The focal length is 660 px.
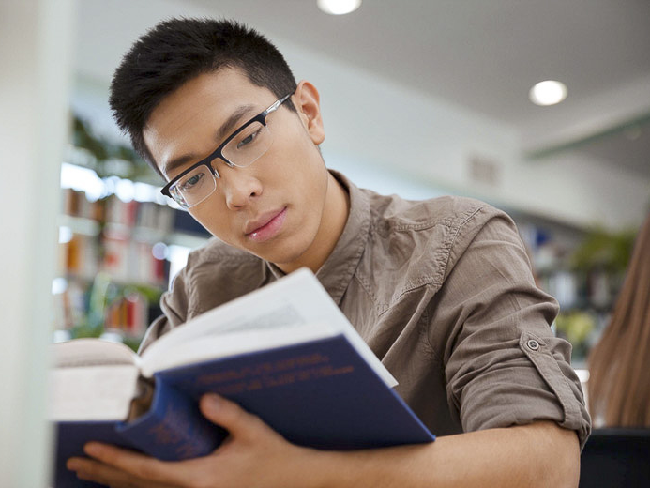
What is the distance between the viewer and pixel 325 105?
14.8 feet

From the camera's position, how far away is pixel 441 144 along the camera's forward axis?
16.9 ft

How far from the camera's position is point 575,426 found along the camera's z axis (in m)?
0.71

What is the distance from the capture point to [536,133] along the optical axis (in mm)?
5544

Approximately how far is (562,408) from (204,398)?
400 mm

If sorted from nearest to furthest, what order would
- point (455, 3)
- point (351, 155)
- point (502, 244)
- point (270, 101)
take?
point (502, 244), point (270, 101), point (455, 3), point (351, 155)

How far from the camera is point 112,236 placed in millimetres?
3977

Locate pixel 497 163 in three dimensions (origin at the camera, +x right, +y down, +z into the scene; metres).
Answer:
(1.44, -0.67, 5.52)

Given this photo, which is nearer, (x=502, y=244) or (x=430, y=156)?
(x=502, y=244)

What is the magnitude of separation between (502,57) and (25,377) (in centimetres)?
444

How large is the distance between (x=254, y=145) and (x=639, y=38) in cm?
409

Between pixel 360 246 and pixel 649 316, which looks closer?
pixel 360 246

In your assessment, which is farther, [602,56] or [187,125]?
[602,56]

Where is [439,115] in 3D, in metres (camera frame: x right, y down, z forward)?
(0.89, -1.00, 5.17)

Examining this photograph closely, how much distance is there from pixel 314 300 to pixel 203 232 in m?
3.96

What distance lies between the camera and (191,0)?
3.82m

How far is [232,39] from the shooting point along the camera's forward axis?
1.10 meters

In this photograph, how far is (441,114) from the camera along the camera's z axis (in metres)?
5.18

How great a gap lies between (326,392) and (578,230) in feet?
21.2

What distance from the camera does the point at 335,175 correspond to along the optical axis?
1.25 meters

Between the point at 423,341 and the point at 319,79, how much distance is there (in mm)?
3786

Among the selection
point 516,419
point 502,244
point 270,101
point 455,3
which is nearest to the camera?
point 516,419

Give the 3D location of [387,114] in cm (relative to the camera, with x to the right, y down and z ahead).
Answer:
(46, -95, 487)
